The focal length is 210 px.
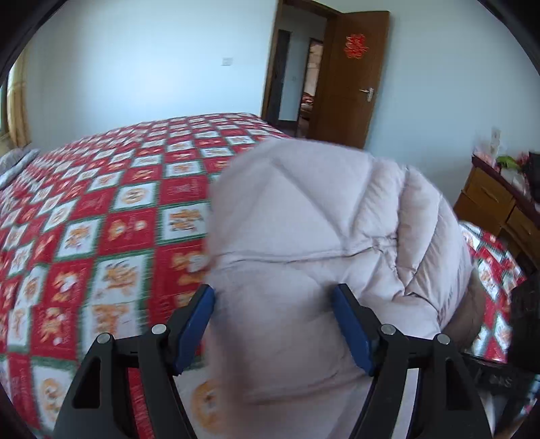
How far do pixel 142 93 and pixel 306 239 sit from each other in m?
2.094

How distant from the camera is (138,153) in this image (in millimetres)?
488

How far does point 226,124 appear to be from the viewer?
0.786m

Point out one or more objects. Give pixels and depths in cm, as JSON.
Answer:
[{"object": "door", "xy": [351, 77], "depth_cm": 164.7}, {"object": "bedspread", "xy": [111, 219], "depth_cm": 26.1}]

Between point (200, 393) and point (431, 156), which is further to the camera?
point (431, 156)

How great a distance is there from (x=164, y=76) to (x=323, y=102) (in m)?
1.839

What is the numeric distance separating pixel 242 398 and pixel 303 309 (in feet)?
0.191

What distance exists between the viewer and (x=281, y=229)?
13.6cm

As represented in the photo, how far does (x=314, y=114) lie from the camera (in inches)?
94.11

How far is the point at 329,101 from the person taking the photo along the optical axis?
6.769 ft

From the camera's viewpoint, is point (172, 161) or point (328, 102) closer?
point (172, 161)

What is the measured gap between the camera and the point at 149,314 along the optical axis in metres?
0.167

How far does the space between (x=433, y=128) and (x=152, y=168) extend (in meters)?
1.937

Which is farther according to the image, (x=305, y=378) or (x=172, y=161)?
(x=172, y=161)

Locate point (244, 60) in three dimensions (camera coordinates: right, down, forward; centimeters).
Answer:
(-27.0, -169.7, 152.7)

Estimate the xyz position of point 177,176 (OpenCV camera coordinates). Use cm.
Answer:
(-19.6, -11.4, 38.8)

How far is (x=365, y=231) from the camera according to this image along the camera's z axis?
5.75 inches

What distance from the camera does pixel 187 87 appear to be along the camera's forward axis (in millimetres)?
1484
